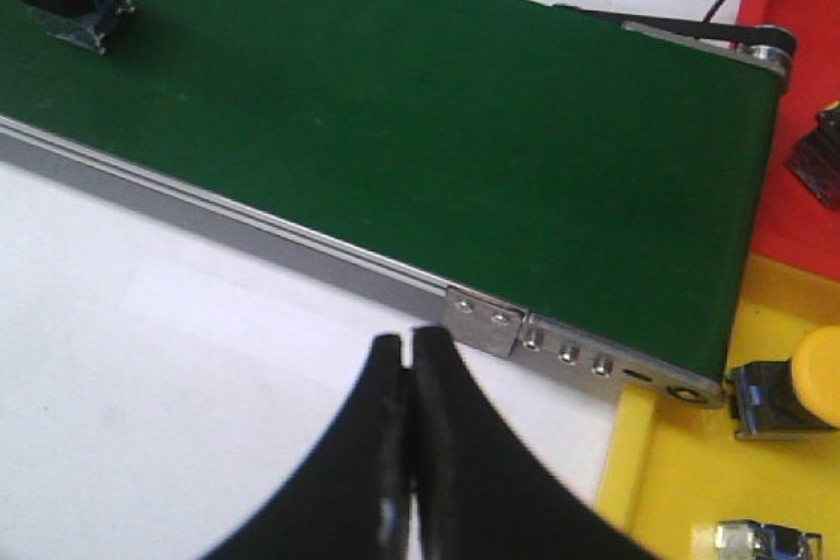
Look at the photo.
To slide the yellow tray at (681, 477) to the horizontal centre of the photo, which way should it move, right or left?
left
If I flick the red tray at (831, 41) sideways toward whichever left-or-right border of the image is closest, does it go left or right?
right
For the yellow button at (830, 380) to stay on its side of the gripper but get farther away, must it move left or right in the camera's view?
right
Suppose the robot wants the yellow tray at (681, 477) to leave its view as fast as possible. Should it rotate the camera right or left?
left
